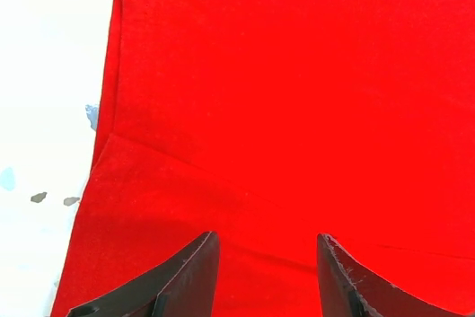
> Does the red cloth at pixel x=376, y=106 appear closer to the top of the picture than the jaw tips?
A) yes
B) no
A) yes
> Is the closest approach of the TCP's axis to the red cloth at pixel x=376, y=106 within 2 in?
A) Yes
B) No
B) No
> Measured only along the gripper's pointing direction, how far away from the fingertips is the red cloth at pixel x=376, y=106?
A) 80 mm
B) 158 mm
B) 158 mm
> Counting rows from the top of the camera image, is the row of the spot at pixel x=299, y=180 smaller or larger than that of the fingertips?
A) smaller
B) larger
A) smaller
